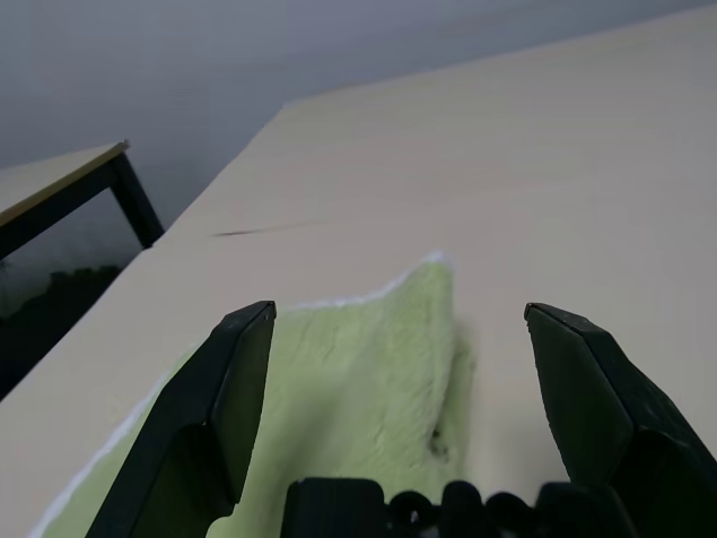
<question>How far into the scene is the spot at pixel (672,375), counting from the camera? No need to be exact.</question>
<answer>19 cm</answer>
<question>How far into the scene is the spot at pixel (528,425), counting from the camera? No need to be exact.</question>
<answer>18 cm</answer>
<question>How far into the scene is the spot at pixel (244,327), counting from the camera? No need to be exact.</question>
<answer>10 cm</answer>
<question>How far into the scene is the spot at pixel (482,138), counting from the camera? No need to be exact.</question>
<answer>50 cm</answer>
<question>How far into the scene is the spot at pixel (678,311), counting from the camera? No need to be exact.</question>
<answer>22 cm</answer>
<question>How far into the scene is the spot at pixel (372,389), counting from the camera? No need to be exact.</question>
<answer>21 cm</answer>
